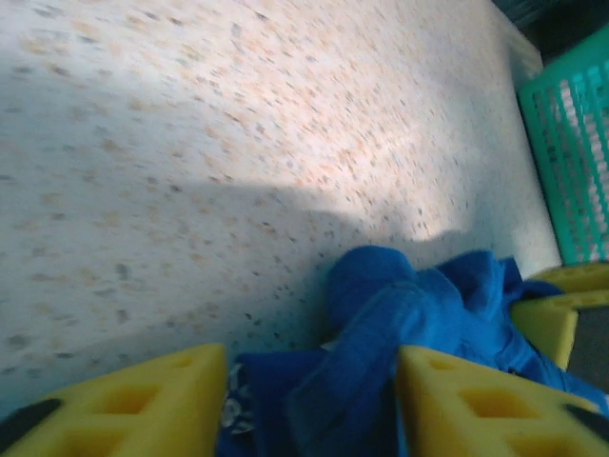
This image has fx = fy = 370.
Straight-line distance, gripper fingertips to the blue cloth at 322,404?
14mm.
